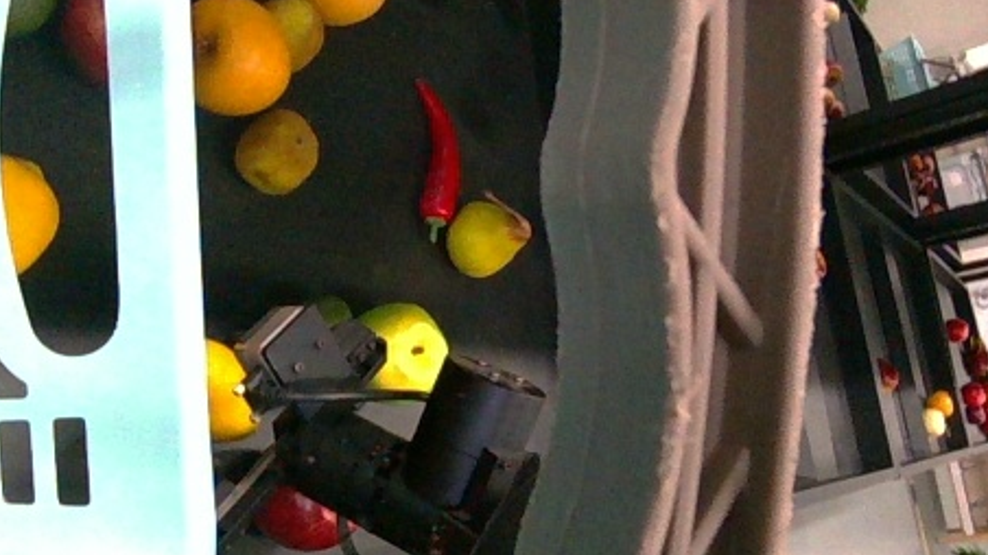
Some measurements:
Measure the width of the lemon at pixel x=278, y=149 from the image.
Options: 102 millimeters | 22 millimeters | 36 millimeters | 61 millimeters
61 millimeters

